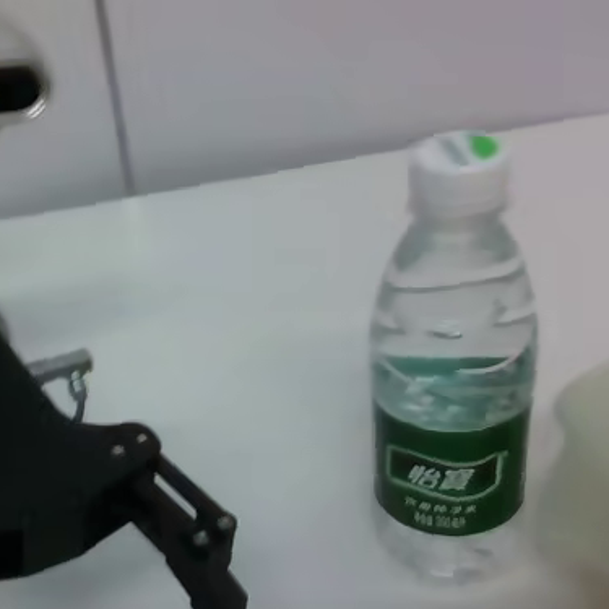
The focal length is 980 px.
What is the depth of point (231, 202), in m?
0.73
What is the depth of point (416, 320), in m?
0.35
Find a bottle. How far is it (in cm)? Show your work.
Location: (457, 320)
Endpoints: (371, 357), (536, 357)
Span in the image = 536 - 371 = 165 px
Actual span ≈ 5.8 cm
Distance = focal length · actual span / span in the image = 980 · 5.8 / 165 = 34.4 cm
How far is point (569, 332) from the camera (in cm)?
54.2
